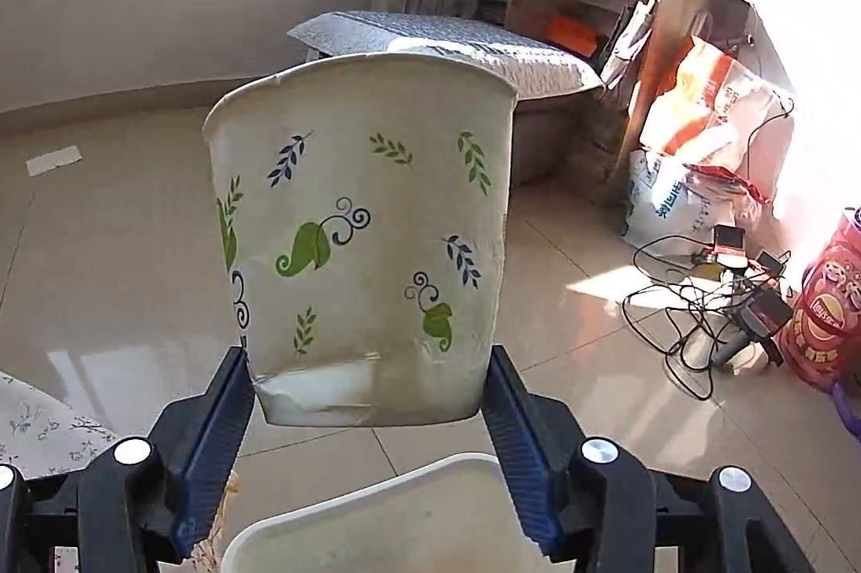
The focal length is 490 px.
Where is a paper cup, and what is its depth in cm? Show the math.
Pixel: (362, 173)
Opposite edges: (359, 55), (359, 425)
Size in pixels = 425 − 55 = 370 px
Real size ≈ 7.7 cm
Distance = focal length × real size / size in pixels = 490 × 7.7 / 370 = 10.2 cm
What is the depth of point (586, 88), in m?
1.07
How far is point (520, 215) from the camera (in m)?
1.16
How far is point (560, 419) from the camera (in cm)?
8.5
